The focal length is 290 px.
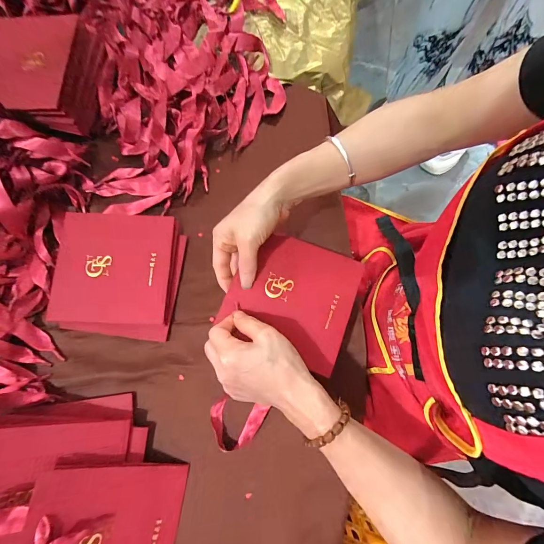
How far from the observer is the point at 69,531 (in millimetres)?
269

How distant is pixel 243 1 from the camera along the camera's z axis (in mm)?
472

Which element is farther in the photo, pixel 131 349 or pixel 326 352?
pixel 131 349

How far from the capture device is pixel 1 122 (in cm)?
34.7

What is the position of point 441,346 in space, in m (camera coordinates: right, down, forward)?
(0.120, 0.053, 0.209)

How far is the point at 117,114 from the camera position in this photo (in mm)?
440

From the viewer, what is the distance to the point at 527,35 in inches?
23.91

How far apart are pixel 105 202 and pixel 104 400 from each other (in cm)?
26.0

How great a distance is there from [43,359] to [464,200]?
0.483 meters

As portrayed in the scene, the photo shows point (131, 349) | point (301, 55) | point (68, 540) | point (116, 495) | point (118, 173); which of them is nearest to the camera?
point (68, 540)

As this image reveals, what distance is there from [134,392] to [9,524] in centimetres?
13.8

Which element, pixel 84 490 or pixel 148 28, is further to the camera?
pixel 148 28

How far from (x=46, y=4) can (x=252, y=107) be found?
350 mm

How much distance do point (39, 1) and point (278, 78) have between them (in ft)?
1.219

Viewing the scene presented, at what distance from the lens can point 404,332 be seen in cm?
35.7

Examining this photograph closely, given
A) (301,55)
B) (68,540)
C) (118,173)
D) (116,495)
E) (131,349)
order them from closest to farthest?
(68,540) < (116,495) < (131,349) < (118,173) < (301,55)

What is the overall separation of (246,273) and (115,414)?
0.723 feet

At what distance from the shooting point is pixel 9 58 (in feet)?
1.275

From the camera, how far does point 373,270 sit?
0.453 metres

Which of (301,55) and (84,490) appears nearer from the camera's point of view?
(84,490)

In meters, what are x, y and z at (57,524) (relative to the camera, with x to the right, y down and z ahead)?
(-0.195, 0.229, 0.267)

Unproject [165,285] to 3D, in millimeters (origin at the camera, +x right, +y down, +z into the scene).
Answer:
(-134, 17, 371)

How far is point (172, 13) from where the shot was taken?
46.3 centimetres
